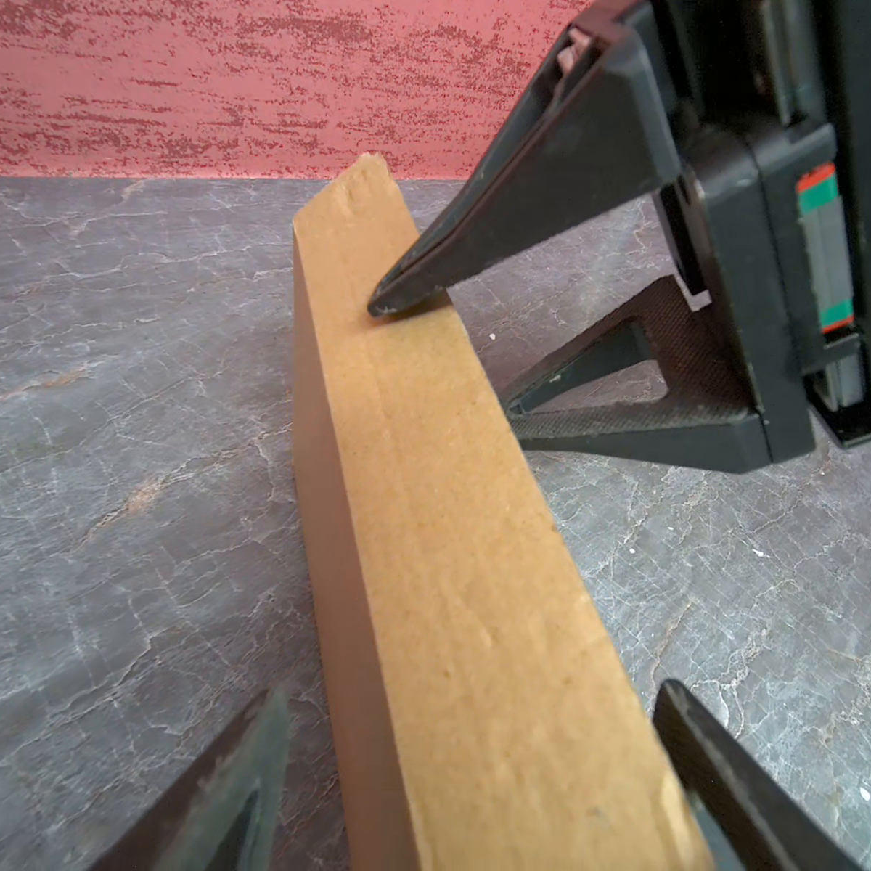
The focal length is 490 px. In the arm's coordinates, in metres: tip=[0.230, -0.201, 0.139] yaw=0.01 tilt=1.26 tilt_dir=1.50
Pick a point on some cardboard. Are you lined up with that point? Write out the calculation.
Cardboard: at (500, 754)
Spot straight below the gripper: (464, 716)
Error right in the image: about 0.001 m
Error up in the image: about -0.010 m
Image right, in the arm's axes = (cos(yaw), sin(yaw)) = (cos(0.01), sin(0.01)) = (1.000, 0.010)
Image up, in the arm's axes = (-sin(yaw), cos(yaw)) = (-0.010, 1.000)
Move = error right * image right + error up * image up = 0.001 * (1.000, 0.010) + (-0.010) * (-0.010, 1.000) = (0.001, -0.010) m
New position = tip + move = (0.230, -0.201) + (0.001, -0.010) = (0.231, -0.211) m
Distance to move = sqrt(0.001^2 + (-0.010)^2) = 0.010 m
Lined up (within 0.02 m)? 0.010 < 0.02, so yes
